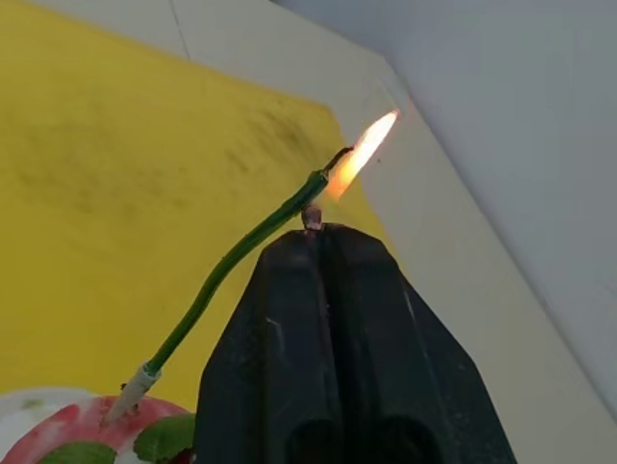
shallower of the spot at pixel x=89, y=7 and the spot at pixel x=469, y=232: the spot at pixel x=89, y=7
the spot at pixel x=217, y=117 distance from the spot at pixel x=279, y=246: 343 millimetres
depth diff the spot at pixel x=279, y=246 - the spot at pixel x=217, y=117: -325 millimetres
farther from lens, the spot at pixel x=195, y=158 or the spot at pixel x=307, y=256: the spot at pixel x=195, y=158
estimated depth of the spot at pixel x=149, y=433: 147 millimetres
